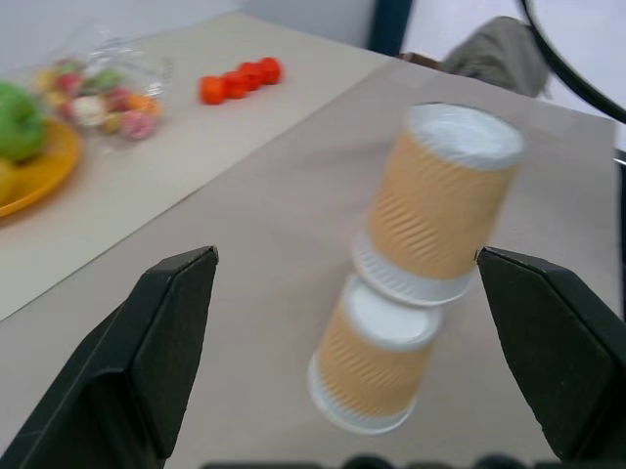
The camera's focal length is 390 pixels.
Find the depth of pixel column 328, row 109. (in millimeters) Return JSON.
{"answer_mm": 557}

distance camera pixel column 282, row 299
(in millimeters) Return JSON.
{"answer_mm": 298}

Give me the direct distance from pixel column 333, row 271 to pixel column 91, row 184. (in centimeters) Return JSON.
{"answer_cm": 26.1}

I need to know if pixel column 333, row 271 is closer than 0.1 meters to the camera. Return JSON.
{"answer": false}

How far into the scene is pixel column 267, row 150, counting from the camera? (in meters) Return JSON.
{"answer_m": 0.460}

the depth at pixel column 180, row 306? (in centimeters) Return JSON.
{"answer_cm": 7.6}

